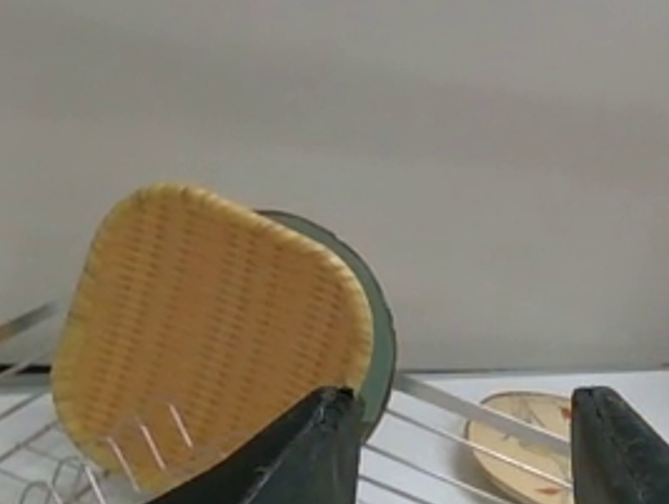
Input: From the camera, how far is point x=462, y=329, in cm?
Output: approx. 99.0 centimetres
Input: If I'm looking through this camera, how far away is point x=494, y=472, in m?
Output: approx. 0.791 metres
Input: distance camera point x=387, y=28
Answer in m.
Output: approx. 0.818 metres
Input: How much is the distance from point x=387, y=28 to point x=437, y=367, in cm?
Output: approx. 35.7 centimetres
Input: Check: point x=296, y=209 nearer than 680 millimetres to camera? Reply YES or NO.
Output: NO
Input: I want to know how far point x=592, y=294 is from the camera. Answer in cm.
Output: approx. 104.8 centimetres
